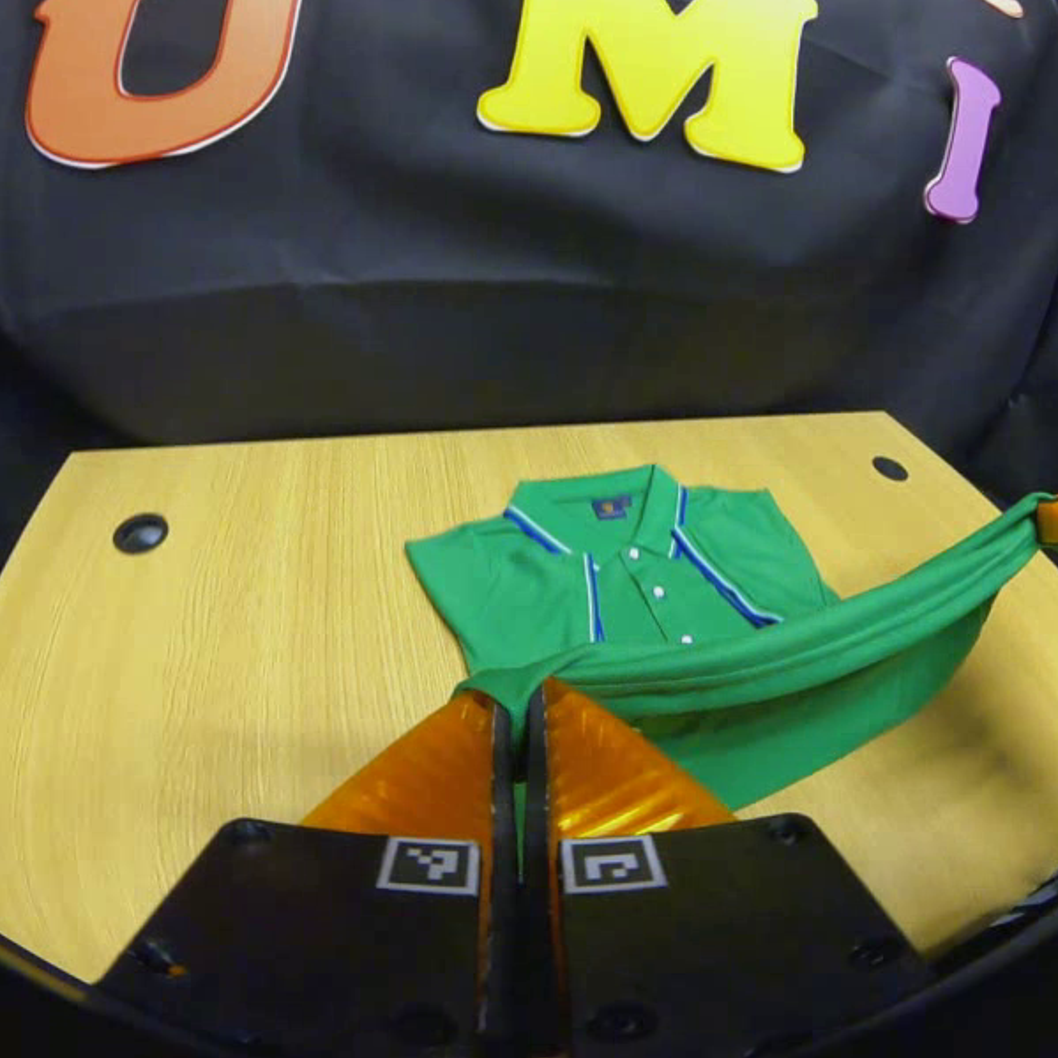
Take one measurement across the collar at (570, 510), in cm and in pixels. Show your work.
Actual span ~ 16.4 cm
Edges: (505, 512), (684, 507)
Span in pixels = sqrt((684 - 505)**2 + (512 - 507)**2) = 179 px
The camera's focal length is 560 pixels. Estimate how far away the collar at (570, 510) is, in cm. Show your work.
Distance from the camera = focal length * actual span / span in pixels = 560 * 16.4 / 179 = 51.3 cm
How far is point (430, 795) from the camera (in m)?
0.087
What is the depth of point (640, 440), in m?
0.616
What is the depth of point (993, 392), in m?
0.763
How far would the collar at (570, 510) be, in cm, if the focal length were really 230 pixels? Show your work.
Distance from the camera = focal length * actual span / span in pixels = 230 * 16.4 / 179 = 21.1 cm
